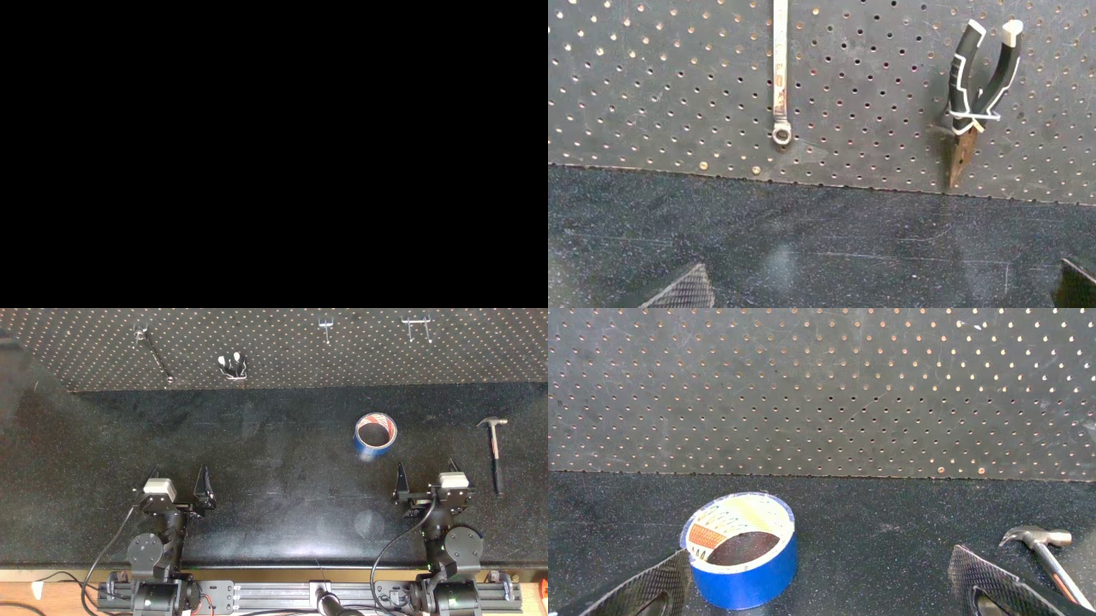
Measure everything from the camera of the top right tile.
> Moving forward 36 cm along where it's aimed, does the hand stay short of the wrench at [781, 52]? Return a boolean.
false
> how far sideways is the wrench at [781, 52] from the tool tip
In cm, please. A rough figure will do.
10 cm to the left
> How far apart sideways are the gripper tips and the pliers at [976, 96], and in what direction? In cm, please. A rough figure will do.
8 cm to the right
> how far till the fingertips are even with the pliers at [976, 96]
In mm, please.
approx. 246 mm
